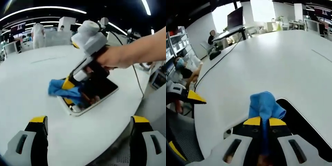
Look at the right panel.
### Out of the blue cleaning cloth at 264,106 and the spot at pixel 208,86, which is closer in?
the blue cleaning cloth at 264,106

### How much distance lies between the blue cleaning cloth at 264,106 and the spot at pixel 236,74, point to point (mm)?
170 mm

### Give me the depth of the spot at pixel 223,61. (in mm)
360 mm

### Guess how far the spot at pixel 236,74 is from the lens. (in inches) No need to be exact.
10 in

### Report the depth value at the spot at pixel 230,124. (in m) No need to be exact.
0.14 m

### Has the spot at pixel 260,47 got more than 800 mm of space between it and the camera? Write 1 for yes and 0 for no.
0

